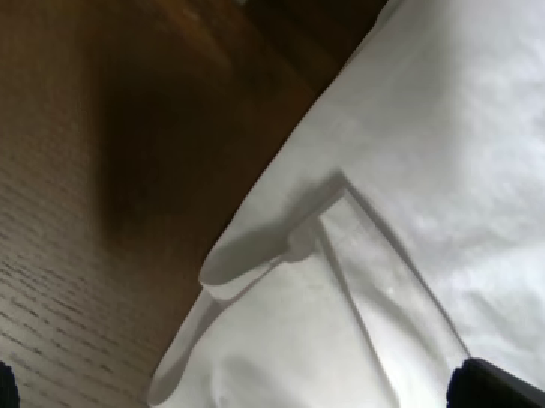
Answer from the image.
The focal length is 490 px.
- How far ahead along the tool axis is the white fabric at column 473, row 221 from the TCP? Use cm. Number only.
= 12.8
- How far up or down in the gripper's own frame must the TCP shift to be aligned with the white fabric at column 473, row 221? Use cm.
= 2.9 down
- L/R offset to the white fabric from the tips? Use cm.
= 11.0 right
